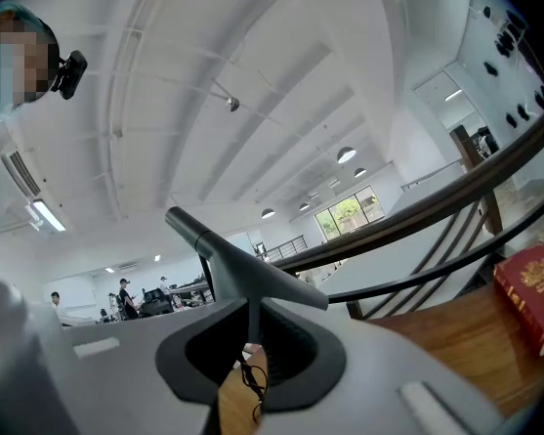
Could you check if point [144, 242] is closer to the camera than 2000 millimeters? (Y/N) N
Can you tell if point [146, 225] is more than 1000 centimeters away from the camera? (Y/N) N
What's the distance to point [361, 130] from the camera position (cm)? 477.2 centimeters
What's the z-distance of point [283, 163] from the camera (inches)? 211.2 inches
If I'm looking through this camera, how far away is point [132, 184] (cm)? 286.0 centimeters
